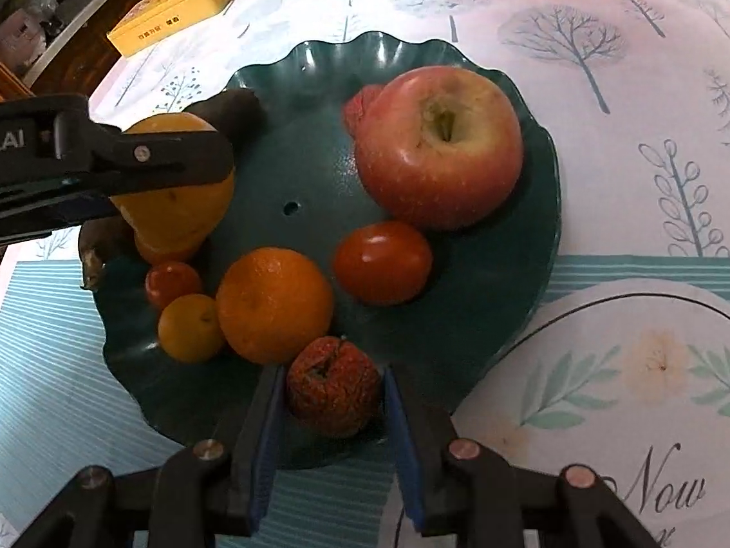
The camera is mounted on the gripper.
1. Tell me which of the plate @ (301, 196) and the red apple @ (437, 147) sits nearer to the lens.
the red apple
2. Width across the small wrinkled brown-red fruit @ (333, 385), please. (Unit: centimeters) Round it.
3 centimeters
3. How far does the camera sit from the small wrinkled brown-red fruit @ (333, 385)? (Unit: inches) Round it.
4 inches
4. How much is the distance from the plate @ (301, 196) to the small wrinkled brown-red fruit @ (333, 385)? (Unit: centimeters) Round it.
12 centimeters
